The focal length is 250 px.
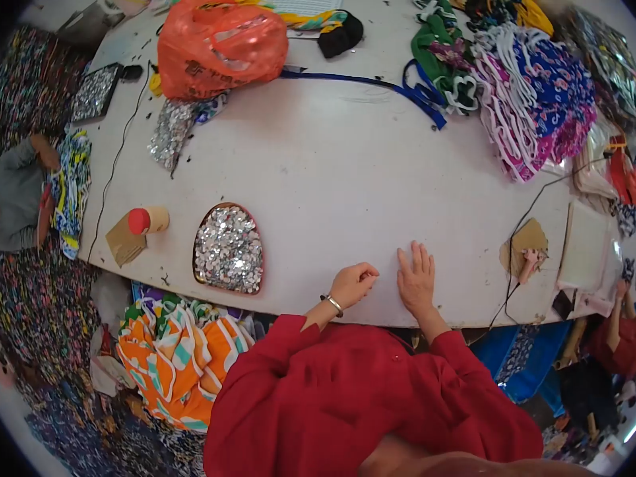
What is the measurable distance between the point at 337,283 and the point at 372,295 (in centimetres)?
15.4

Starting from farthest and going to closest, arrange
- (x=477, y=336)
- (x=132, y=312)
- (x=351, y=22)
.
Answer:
(x=477, y=336) > (x=132, y=312) > (x=351, y=22)

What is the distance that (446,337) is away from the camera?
1.327ft

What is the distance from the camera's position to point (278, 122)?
20.40 inches

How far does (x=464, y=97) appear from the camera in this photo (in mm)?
447

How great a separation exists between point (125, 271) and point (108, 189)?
271 millimetres

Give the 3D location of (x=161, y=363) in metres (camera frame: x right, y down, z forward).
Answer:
(-0.369, 0.294, 0.431)

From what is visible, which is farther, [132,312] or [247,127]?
[132,312]

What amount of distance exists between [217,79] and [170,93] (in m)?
0.175

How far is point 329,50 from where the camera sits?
454mm

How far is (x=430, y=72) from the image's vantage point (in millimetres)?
453

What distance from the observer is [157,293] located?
684 millimetres

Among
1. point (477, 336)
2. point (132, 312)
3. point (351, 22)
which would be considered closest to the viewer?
point (351, 22)

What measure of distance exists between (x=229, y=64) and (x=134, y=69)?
20.96 inches

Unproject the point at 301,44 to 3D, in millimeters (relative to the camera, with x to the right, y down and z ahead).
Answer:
(-47, -483, 466)

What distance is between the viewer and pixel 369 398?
19.4cm

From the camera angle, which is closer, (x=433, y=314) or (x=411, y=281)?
(x=433, y=314)

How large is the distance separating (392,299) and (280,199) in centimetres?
36.2

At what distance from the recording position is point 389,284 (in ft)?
1.852

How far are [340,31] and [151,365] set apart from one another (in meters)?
0.930

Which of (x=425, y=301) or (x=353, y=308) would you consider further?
(x=353, y=308)

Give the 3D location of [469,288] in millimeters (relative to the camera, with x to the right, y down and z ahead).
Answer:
(405, 137, 556)

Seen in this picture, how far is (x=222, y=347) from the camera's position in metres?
0.466
